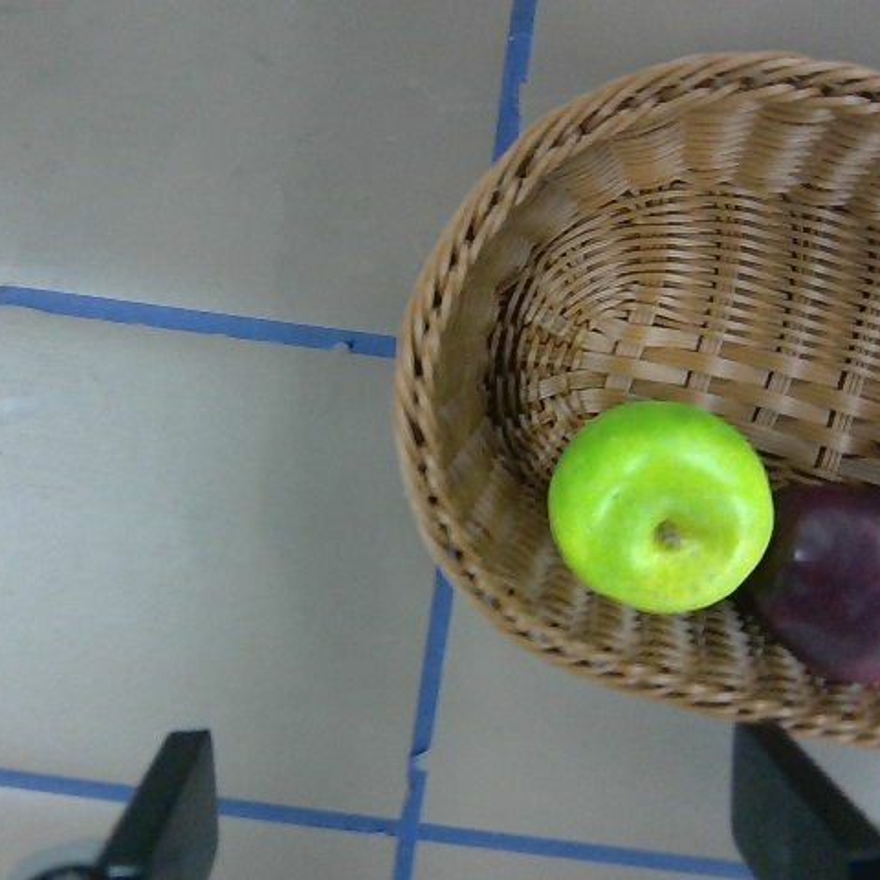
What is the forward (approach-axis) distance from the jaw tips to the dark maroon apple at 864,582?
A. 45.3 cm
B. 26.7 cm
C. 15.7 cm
C. 15.7 cm

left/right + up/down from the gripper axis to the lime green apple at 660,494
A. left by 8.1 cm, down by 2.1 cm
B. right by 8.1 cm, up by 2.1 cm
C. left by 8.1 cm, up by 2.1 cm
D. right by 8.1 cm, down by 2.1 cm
B. right by 8.1 cm, up by 2.1 cm

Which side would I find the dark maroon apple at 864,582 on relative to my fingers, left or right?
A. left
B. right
B. right

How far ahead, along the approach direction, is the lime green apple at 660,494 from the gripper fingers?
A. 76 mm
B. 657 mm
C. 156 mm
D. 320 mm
C. 156 mm

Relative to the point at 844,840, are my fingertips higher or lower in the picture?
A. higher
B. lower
A. higher

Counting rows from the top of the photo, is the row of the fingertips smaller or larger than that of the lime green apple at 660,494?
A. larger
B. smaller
A. larger

